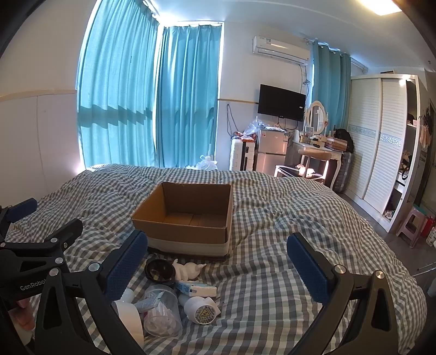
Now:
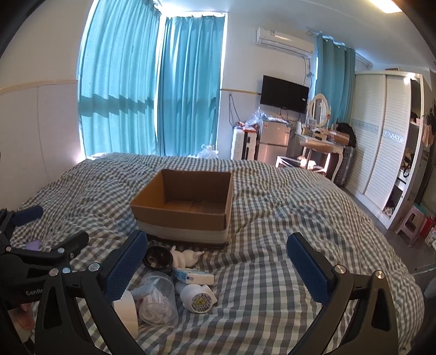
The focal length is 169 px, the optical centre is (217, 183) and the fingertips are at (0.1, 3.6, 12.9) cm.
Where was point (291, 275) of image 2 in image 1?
[292, 286]
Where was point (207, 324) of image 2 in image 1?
[211, 335]
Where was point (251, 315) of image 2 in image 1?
[254, 325]
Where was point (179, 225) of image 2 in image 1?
[181, 238]
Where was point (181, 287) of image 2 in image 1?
[184, 300]
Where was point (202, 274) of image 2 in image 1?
[205, 286]
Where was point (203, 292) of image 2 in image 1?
[206, 304]
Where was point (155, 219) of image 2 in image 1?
[157, 233]
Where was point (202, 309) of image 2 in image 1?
[206, 320]
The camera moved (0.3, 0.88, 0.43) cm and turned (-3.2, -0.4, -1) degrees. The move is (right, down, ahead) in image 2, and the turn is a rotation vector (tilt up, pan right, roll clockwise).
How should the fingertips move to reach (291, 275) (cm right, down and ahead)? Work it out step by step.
Same point in image 1: (292, 286)
Lens distortion: too large to triangulate
Depth ≈ 21.0 cm
Right of the camera ≈ 11.1 cm
Down from the camera ≈ 14.0 cm
Offset = (right, down, depth) - fingertips = (11.1, 14.0, 21.0) - (0.1, 3.6, 12.9) = (11.0, 10.4, 8.1) cm
Between the fingers? no
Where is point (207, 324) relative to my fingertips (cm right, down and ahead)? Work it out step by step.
Same point in image 1: (211, 335)
Lens distortion: too large to triangulate
Depth ≈ 15.2 cm
Right of the camera ≈ -1.3 cm
Down from the camera ≈ 17.1 cm
Offset = (right, down, depth) - fingertips = (-1.3, 17.1, 15.2) - (0.1, 3.6, 12.9) = (-1.4, 13.5, 2.3) cm
Between the fingers? no
